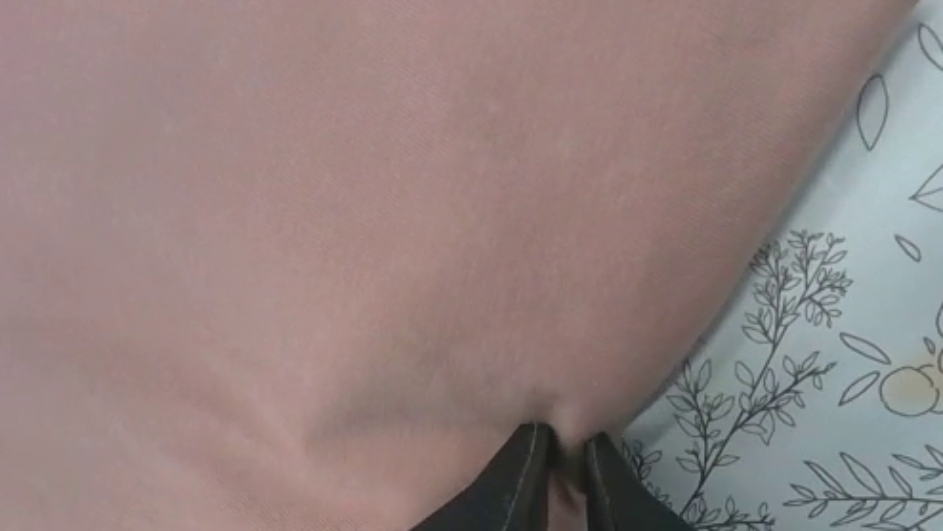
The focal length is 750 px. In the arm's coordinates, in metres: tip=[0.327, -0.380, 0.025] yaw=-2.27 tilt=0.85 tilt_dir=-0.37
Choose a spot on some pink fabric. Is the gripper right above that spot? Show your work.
Pink fabric: at (361, 180)
Where the gripper would land: (562, 445)
Offset right in the image ≈ -0.038 m
Offset up in the image ≈ 0.053 m
Image right, in the arm's axes = (cos(yaw), sin(yaw)) = (cos(-2.27), sin(-2.27)) = (-0.644, -0.765)
Image up, in the arm's axes = (-sin(yaw), cos(yaw)) = (0.765, -0.644)
Move = offset right * image right + offset up * image up = -0.038 * (-0.644, -0.765) + 0.053 * (0.765, -0.644) = (0.065, -0.005) m
Goal = tip + move = (0.327, -0.380) + (0.065, -0.005) = (0.392, -0.385) m
Distance to move = sqrt(0.065^2 + (-0.005)^2) = 0.065 m
Lined up (within 0.02 m)? 0.065 >= 0.02, so no
